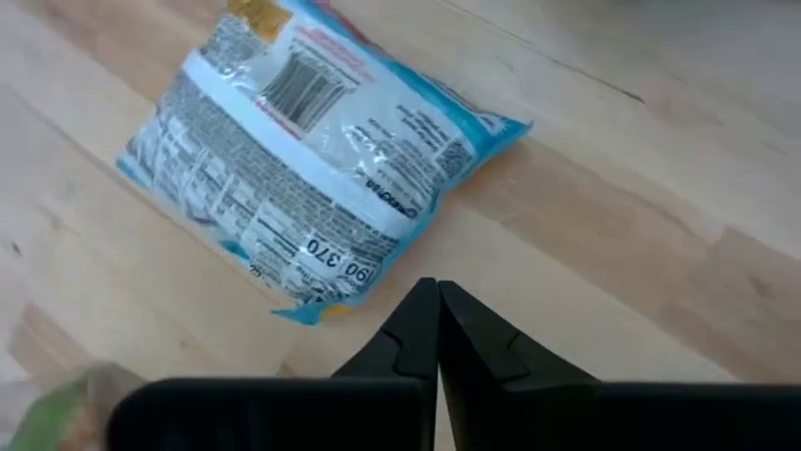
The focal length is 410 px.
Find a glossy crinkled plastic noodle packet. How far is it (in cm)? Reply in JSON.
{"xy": [313, 163], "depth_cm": 14.0}
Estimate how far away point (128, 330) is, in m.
0.219
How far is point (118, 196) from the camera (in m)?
0.220
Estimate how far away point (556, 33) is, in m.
0.160
